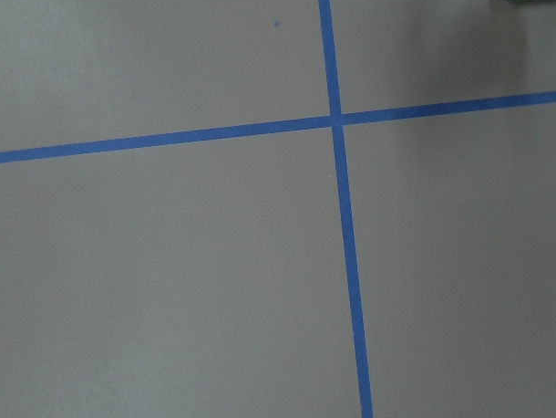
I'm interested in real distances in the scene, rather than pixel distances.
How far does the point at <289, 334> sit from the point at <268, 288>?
roughly 4.5 centimetres

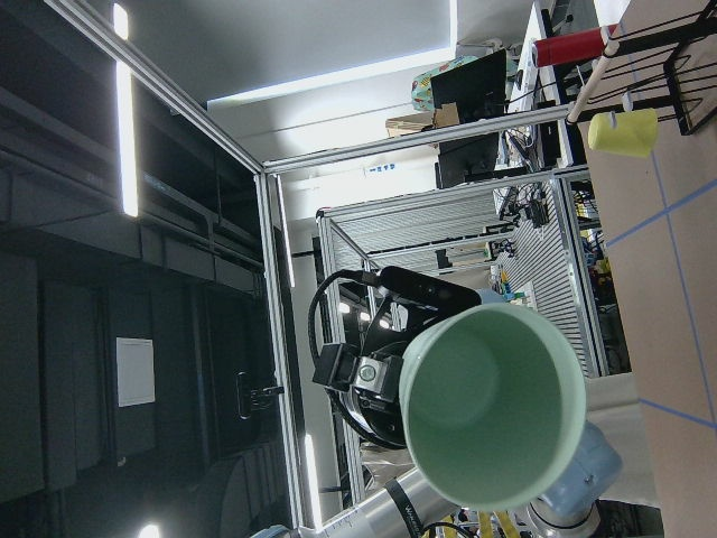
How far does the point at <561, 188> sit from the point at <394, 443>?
roughly 183.9 centimetres

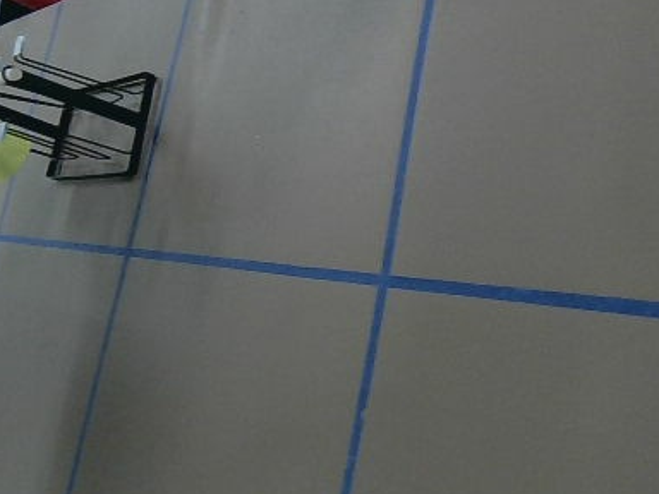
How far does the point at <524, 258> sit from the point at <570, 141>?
roughly 8.3 centimetres

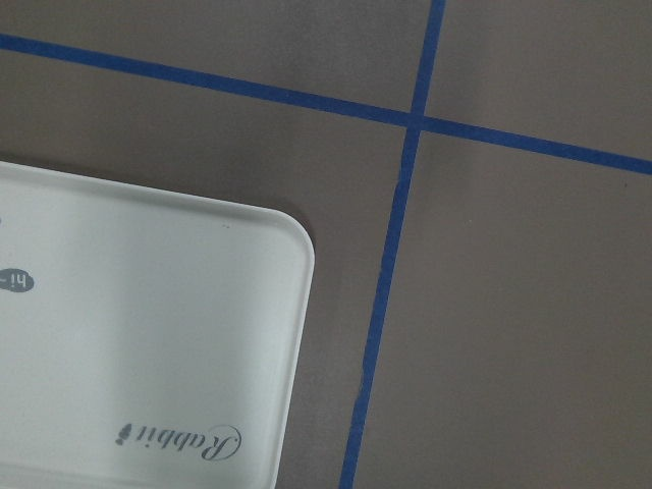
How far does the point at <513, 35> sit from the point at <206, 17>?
roughly 21.8 centimetres

